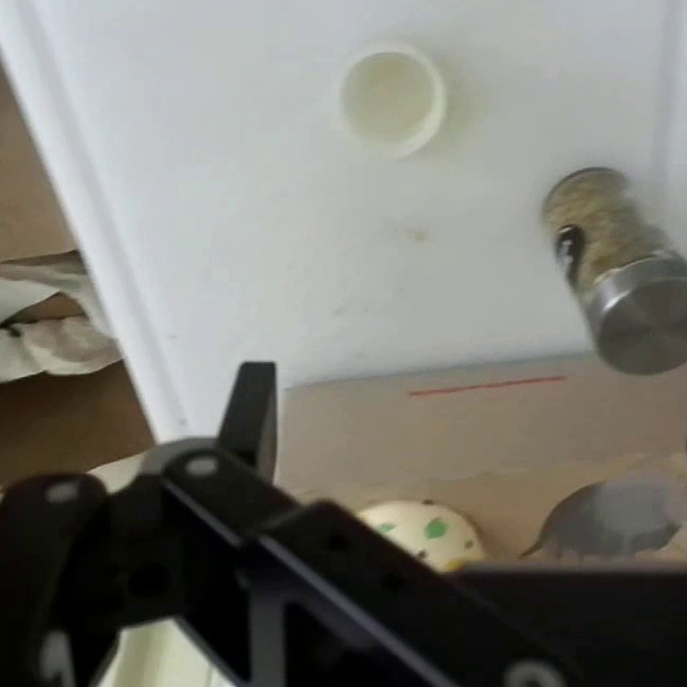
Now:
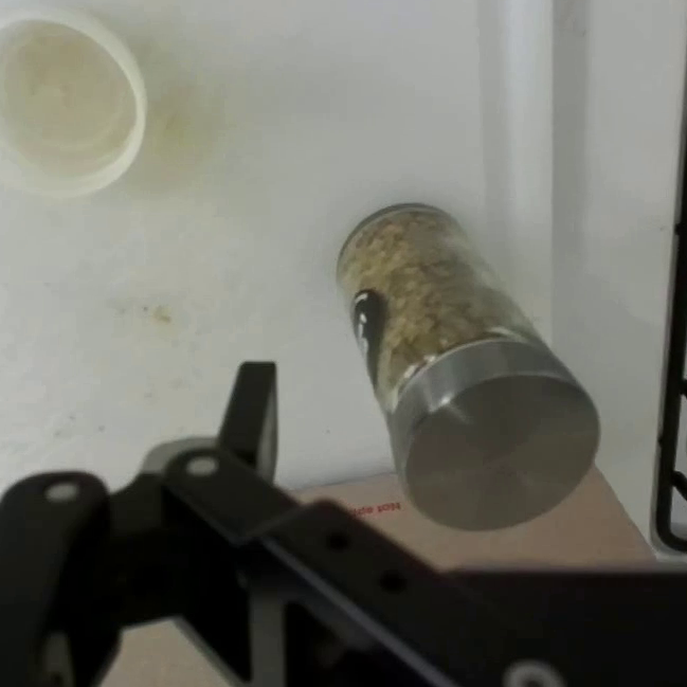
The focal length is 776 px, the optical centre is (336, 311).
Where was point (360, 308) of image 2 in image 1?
[566, 236]
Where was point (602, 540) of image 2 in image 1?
out of view
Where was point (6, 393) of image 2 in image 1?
[313, 280]
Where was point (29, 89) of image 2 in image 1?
[368, 89]
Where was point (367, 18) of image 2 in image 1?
[586, 46]
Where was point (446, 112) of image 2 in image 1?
[631, 107]
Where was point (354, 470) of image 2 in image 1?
[532, 351]
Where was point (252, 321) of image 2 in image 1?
[479, 241]
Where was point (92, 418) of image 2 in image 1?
[363, 301]
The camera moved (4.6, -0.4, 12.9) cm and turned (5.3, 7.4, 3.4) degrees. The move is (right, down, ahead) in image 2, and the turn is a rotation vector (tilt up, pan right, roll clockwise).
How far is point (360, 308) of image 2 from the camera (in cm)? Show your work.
Match in image 1: (566, 236)
Lens distortion: small
With the camera's turn undone = (566, 236) rotated by (-5.3, -7.4, -3.4) degrees = (457, 299)
Disparity in x = 457 − 360 = 97 px
Pixels from centre = 457 − 336 = 121 px
Depth = (focal length × move right − pixels from centre × move ahead) ÷ disparity = (776 × 4.6 − 121 × 12.9) ÷ 97 = (3569.6 − 1560.9) ÷ 97 = 2008.7 ÷ 97 = 20.7 cm
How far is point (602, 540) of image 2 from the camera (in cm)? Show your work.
Match in image 1: out of view, so can't triangulate
Depth by eye ≈ 25.1 cm
